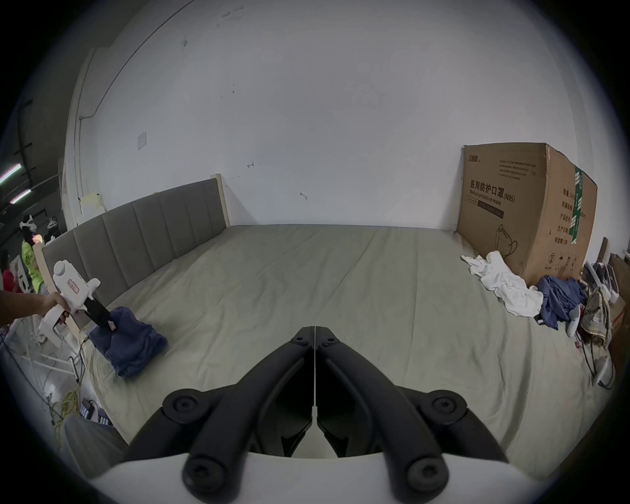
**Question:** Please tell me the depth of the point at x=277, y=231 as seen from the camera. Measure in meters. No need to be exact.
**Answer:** The depth is 1.01 meters.

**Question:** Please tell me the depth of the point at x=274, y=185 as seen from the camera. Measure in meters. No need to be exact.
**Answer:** The depth is 1.08 meters.

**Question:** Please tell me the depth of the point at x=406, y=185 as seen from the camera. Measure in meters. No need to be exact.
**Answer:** The depth is 0.89 meters.

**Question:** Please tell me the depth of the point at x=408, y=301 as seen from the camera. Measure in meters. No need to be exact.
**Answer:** The depth is 0.44 meters.

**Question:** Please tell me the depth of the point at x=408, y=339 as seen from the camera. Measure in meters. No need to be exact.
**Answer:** The depth is 0.33 meters.

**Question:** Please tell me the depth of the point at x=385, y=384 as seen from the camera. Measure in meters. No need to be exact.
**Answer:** The depth is 0.06 meters.

